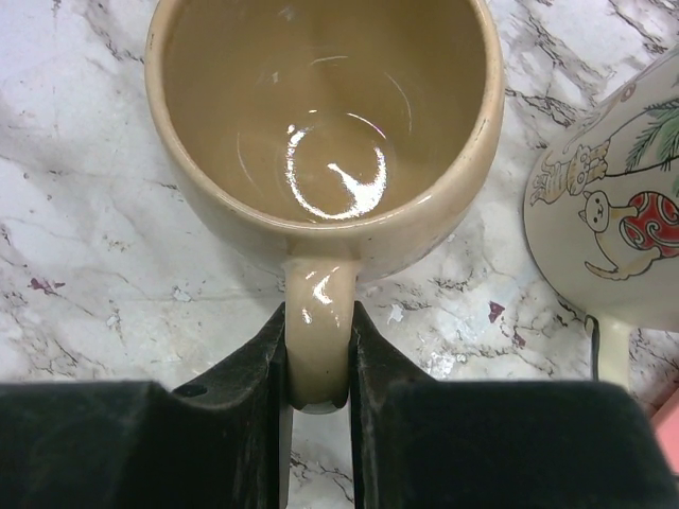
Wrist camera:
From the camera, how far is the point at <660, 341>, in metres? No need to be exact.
0.19 m
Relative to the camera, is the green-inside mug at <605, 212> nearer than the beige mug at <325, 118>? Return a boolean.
true
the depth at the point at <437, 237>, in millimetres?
109 mm
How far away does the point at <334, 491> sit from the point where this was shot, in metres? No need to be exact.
0.17 m
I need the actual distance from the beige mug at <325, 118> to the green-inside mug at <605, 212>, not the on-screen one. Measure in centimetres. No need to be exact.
11 cm
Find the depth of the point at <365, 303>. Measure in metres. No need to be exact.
0.19 m
